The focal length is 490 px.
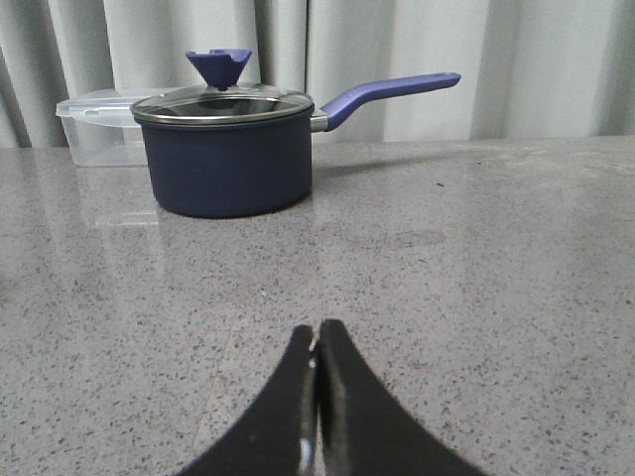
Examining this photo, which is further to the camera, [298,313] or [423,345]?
[298,313]

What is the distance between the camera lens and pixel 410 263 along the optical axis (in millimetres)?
348

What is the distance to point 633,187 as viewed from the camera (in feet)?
1.566

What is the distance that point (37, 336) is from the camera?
280 millimetres

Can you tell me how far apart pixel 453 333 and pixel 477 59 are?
0.465 m

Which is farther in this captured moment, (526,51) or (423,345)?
(526,51)

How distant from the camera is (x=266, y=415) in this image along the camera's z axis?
0.076 metres

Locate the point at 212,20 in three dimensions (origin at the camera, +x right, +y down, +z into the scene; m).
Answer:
(-0.129, -0.262, 0.626)

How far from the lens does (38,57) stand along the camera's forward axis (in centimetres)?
67.7

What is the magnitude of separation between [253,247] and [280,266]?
4.0cm

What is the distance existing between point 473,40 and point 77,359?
22.42 inches

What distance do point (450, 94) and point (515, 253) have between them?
13.89 inches

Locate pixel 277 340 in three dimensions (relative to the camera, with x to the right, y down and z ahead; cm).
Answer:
(-2.0, 6.3, 27.0)

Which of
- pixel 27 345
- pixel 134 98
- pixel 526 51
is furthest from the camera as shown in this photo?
pixel 526 51

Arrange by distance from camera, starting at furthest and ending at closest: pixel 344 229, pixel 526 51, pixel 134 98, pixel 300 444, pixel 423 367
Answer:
pixel 526 51, pixel 134 98, pixel 344 229, pixel 423 367, pixel 300 444

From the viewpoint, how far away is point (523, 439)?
0.670ft

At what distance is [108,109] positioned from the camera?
0.560 meters

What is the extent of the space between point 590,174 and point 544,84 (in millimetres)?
190

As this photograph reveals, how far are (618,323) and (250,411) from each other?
0.882 feet

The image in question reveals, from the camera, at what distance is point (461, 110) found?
0.658 meters

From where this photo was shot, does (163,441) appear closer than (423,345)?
Yes

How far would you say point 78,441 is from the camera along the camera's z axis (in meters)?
0.210

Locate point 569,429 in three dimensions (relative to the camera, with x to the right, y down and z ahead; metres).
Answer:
(0.108, 0.086, 0.208)
